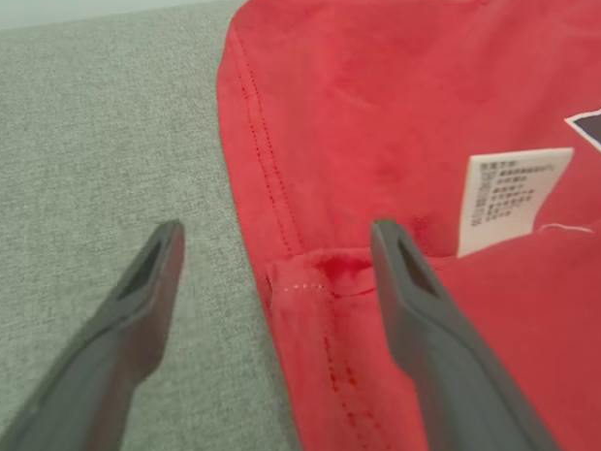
How far is pixel column 367, row 353 from me, looking through this camera? Give it in inches. Round it.
=> approximately 5 inches
Depth of pixel column 534, row 14 minus depth of pixel column 236, row 348? Give it in inches. Round it.
=> approximately 5 inches
am i right that pixel column 492, row 4 is further from camera than pixel column 1, row 81
=> yes
How far into the scene is pixel column 67, row 241, counting from the camera? Give it in inches. Round it.
=> approximately 6 inches
Camera-to-pixel column 44, row 206 range? Give it in inches. Round it.
=> approximately 6 inches
how far is it pixel column 534, row 14 to pixel column 236, row 348
Give it in inches. Round it.
=> approximately 9 inches
